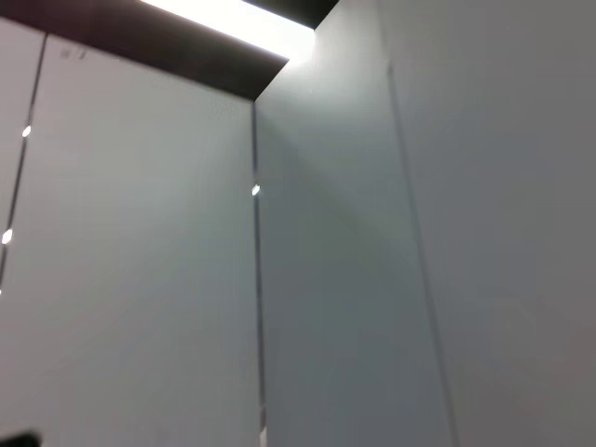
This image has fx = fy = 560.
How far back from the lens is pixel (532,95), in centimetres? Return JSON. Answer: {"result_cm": 62.0}
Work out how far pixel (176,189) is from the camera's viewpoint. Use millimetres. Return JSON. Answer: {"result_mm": 1024}
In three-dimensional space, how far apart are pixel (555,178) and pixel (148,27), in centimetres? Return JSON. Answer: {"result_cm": 229.0}
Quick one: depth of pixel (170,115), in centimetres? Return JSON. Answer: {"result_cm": 108.4}
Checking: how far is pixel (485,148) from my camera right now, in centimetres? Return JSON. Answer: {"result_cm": 66.1}
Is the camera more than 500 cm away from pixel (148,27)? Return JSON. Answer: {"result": false}
